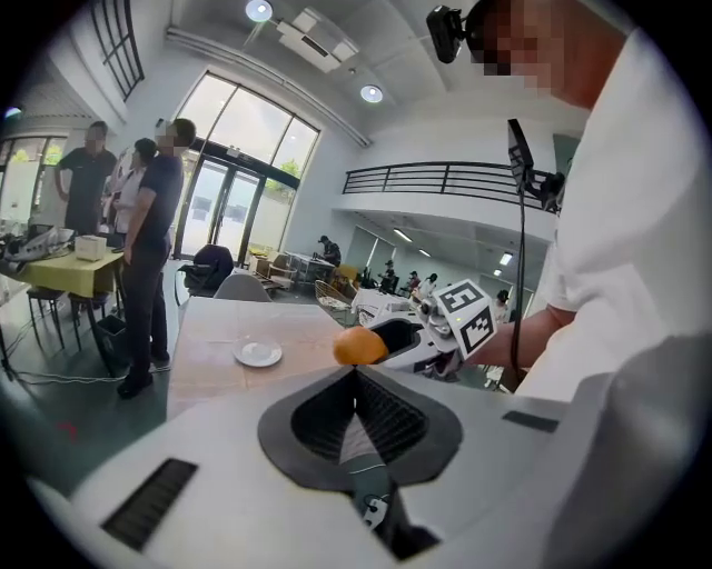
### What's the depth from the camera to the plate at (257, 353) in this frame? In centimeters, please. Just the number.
45.1

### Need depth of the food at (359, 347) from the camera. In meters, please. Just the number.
0.198

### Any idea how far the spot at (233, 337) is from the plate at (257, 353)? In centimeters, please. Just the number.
12.2

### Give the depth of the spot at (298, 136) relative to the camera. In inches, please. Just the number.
143.8

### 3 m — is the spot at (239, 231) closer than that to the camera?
No

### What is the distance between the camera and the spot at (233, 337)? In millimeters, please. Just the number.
480

